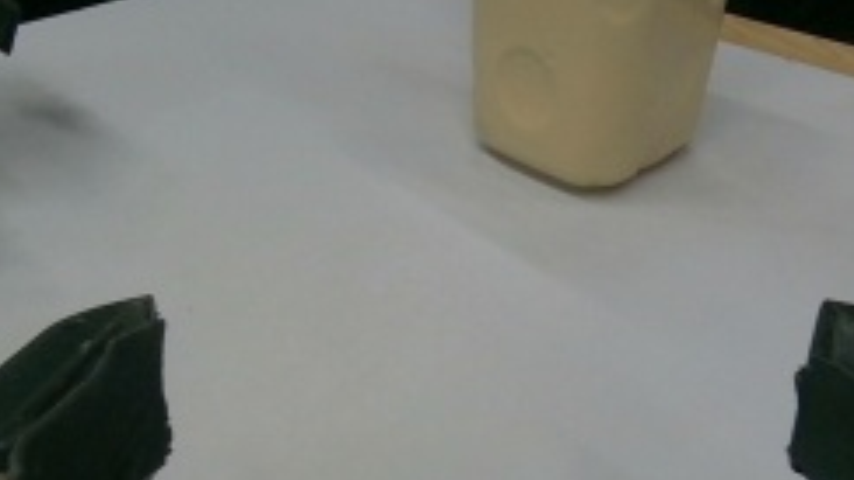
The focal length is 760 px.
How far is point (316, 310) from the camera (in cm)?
27.1
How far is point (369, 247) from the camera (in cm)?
29.9
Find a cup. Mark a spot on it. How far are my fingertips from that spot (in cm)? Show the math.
Where the fingertips would meet: at (461, 341), depth: about 11.2 cm
Cup: at (603, 22), depth: about 26.9 cm
Forward = object depth - fingertip depth = 26.9 - 11.2 = 15.7 cm
Right of the fingertips: about 6.3 cm
Down from the fingertips: about -10.4 cm
Straight-line distance = sqrt(forward^2 + right^2 + down^2) = sqrt(15.7^2 + 6.3^2 + (-10.4)^2) = 19.9 cm
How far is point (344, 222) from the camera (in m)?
0.313
